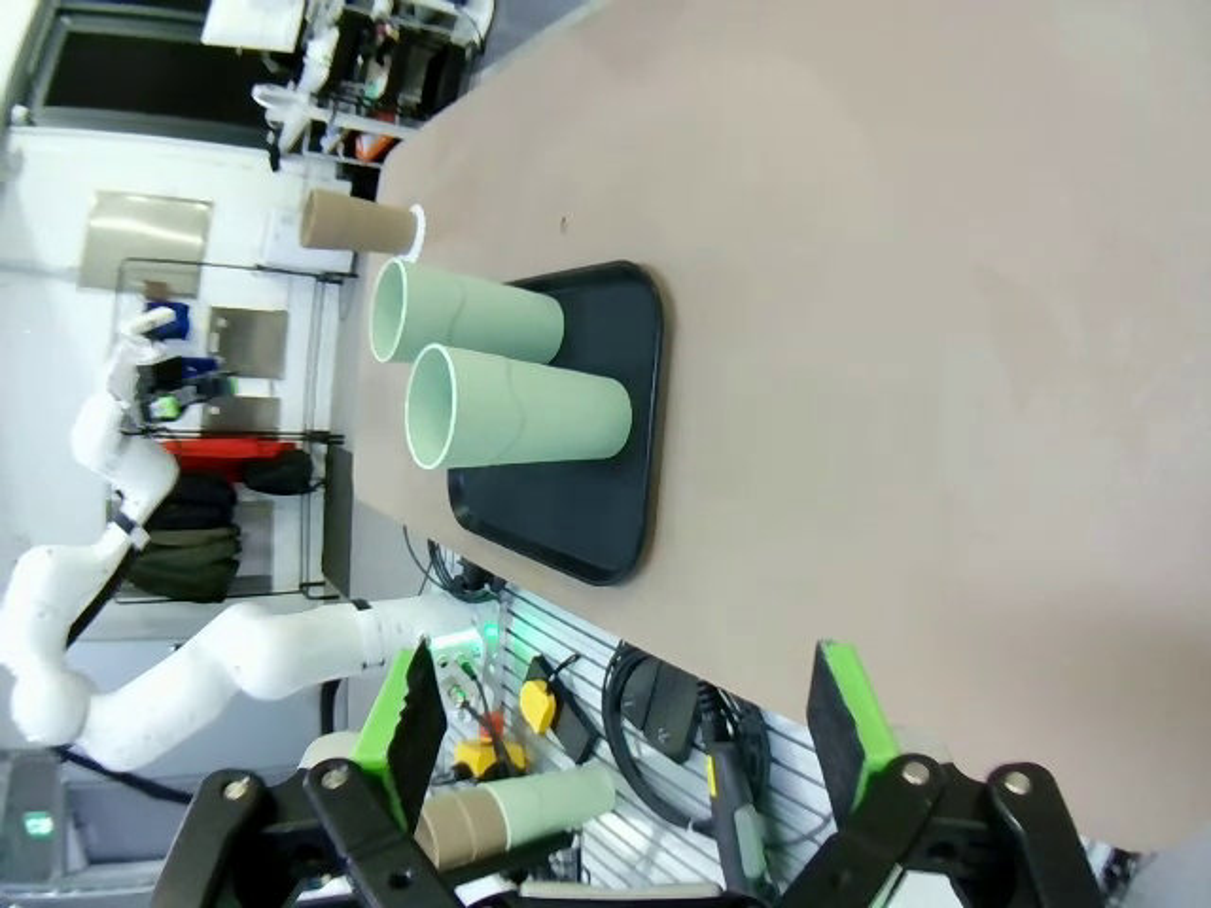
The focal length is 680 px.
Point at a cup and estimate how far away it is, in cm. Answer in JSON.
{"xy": [477, 407], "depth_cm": 44.0}
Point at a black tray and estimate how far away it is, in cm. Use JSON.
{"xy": [570, 515], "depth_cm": 60.2}
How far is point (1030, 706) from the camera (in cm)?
29.0
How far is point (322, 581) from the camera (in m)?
4.262
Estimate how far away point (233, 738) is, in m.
3.851
